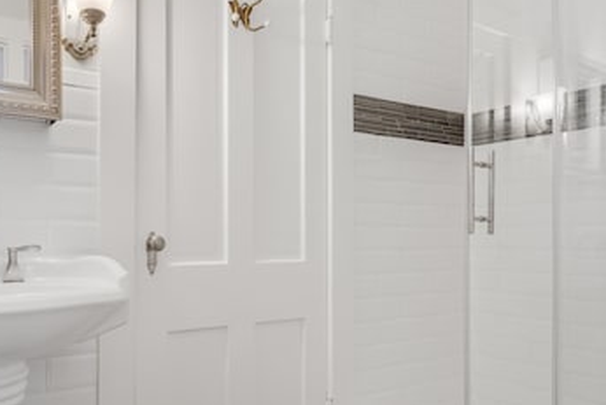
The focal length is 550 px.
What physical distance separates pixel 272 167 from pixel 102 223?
703mm

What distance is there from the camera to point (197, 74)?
1862mm

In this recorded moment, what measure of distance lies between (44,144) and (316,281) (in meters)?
1.13

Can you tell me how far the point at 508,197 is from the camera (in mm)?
2282

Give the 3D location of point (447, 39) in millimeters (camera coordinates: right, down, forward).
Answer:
(634, -735, 2702)

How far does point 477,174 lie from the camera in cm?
237

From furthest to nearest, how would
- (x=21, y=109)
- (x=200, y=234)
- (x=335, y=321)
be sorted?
(x=335, y=321) → (x=200, y=234) → (x=21, y=109)

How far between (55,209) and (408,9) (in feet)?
5.83

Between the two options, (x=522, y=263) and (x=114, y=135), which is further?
(x=522, y=263)

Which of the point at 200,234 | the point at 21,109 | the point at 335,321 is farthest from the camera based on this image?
the point at 335,321

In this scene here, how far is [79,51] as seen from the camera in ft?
5.12

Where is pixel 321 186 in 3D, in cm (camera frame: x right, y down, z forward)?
(6, -6, 219)

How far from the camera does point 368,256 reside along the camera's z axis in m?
2.33

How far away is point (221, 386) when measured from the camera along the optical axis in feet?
6.14

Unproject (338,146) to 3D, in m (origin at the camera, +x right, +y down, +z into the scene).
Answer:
(0.13, -0.22, 2.23)

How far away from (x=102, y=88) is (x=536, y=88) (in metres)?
1.59

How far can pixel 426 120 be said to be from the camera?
8.49 ft

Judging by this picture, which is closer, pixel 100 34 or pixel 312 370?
pixel 100 34

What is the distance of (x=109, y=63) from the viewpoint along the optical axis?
5.33ft

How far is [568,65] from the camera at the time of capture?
2.12 meters

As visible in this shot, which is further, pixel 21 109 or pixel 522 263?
pixel 522 263

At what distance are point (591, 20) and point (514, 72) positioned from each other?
31cm

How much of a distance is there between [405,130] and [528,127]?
0.48 meters
